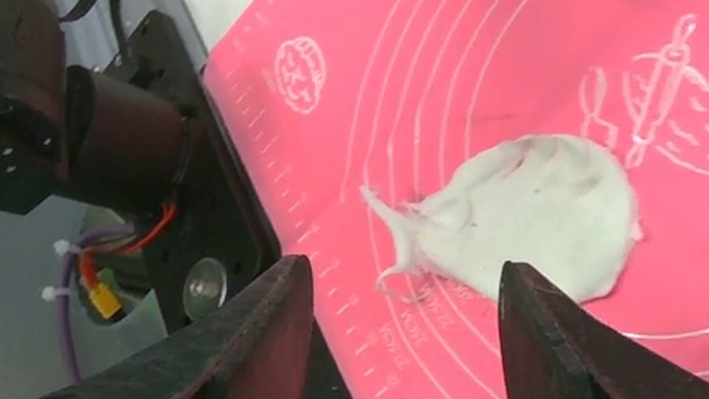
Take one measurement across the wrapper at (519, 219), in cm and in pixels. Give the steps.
Physical size ≈ 9.3 cm
Edges: (381, 219), (637, 219)
Size in pixels = 637 - 381 = 256 px
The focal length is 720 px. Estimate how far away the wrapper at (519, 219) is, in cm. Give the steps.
Distance = focal length * physical size / size in pixels = 720 * 9.3 / 256 = 26.2 cm
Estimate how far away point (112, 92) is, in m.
0.320
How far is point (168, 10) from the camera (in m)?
0.426
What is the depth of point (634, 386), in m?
0.081
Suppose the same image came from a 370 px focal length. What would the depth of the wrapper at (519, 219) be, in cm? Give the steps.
Distance = focal length * physical size / size in pixels = 370 * 9.3 / 256 = 13.4 cm
